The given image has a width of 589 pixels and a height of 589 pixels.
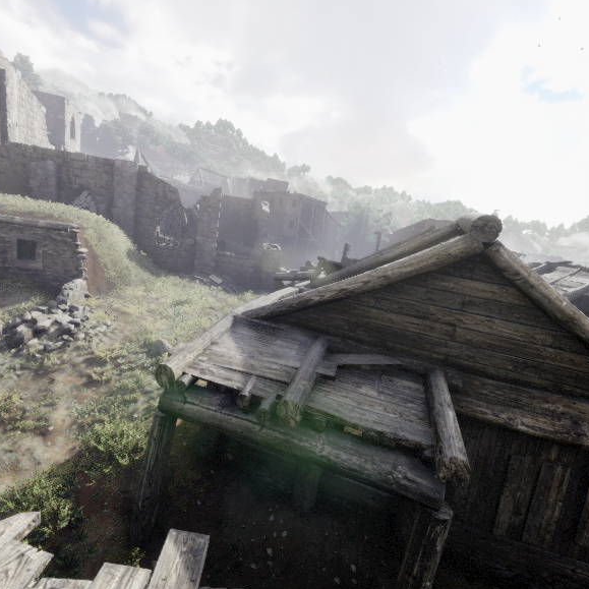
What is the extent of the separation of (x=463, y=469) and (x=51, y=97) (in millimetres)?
53511

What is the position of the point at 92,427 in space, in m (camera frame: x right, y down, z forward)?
(-5.19, 3.41, 8.11)

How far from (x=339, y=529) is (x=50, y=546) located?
549 cm

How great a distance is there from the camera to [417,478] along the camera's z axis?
4.42 m

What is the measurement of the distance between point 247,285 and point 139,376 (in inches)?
561

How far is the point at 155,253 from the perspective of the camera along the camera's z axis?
22.2 m

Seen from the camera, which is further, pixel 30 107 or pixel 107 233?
pixel 30 107

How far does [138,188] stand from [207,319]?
11992mm

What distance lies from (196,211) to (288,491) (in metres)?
32.7

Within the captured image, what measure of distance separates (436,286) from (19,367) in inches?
448

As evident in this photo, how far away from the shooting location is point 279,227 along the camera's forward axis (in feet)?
146

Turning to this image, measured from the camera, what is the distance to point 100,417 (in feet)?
27.9

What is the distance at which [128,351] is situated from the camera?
36.5 feet

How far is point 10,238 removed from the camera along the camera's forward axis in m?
13.0

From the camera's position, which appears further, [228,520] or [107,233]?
[107,233]

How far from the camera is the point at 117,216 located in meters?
20.8

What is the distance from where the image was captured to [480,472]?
6258 millimetres

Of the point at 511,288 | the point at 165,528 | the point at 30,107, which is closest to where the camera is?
the point at 511,288

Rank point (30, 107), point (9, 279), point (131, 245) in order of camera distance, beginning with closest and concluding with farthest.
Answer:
point (9, 279) → point (131, 245) → point (30, 107)

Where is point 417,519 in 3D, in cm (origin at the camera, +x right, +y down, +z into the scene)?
(172, 316, 459)

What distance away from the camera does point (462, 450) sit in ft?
14.3

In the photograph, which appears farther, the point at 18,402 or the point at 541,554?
the point at 18,402

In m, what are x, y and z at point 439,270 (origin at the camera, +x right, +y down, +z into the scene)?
(2.61, -0.44, 5.98)
